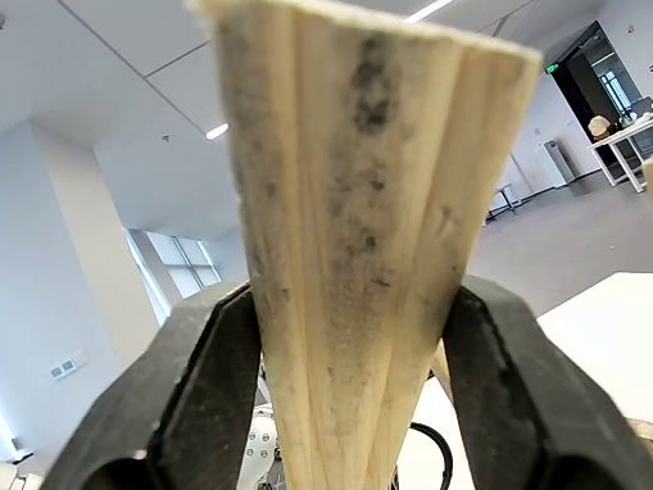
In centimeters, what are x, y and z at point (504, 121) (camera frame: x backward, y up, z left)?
(-6.4, 2.1, -3.0)

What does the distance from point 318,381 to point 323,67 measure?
60mm

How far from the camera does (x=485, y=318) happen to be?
0.210 feet

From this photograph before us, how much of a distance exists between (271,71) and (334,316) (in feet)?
0.147

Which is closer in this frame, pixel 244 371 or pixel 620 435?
pixel 620 435

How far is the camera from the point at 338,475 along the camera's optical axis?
0.357ft

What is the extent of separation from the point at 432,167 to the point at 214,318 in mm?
45

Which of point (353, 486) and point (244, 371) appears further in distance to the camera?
point (353, 486)

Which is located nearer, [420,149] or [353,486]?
[420,149]

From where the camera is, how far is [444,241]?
0.069 m

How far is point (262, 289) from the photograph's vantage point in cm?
7.3

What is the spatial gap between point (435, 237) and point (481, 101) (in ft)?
0.077

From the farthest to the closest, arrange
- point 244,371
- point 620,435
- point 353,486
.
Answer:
point 353,486, point 244,371, point 620,435

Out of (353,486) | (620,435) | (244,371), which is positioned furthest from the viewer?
(353,486)

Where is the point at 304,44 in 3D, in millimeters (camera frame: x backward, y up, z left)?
(-63, 31, 3)

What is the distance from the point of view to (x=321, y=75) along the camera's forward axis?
0.215 feet

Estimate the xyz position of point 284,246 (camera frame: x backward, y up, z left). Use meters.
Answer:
(-0.069, 0.000, 0.007)

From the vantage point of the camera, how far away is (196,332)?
0.216ft

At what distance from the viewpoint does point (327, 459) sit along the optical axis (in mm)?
106

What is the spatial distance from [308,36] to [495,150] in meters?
0.035

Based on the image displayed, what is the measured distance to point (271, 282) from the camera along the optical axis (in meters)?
0.071

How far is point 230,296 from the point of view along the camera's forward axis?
7.2 centimetres
